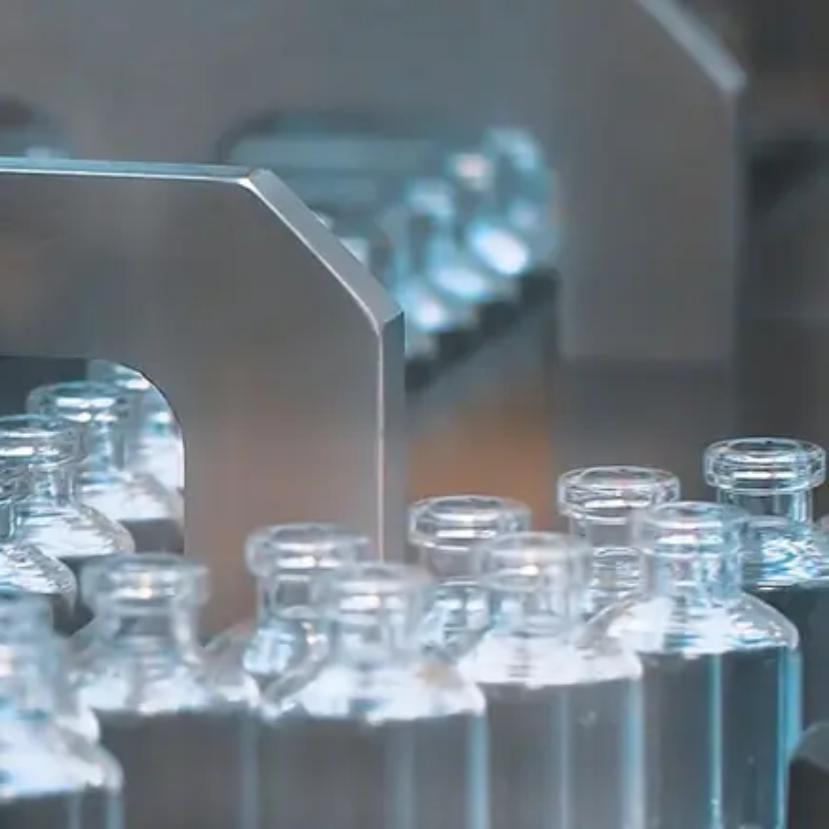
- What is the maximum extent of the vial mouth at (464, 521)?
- That's around 1.9 centimetres.
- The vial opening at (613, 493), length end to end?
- Looks like 2.1 centimetres.
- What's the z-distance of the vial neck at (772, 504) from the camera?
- About 68.3 centimetres from the camera.
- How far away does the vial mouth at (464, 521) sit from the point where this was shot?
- 62.6 centimetres.
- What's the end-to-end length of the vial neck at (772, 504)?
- Best guess, 1.7 centimetres.
